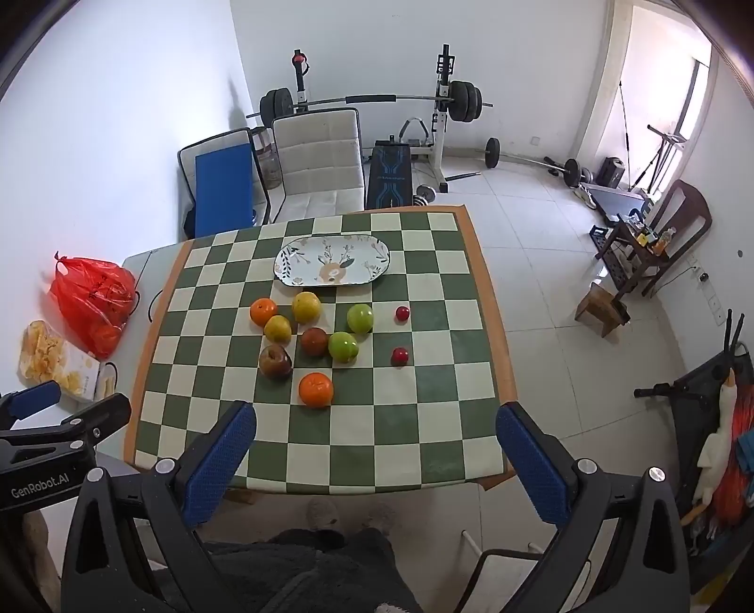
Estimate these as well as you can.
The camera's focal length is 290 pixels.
How wide is the orange at column 315, row 388 from the gripper's point of view, in meters? Answer in JSON. Answer: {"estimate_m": 0.062}
ok so the oval plate at column 336, row 258 and the orange at column 315, row 388, which one is further away from the camera in this shot
Answer in JSON. Answer: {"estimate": "oval plate"}
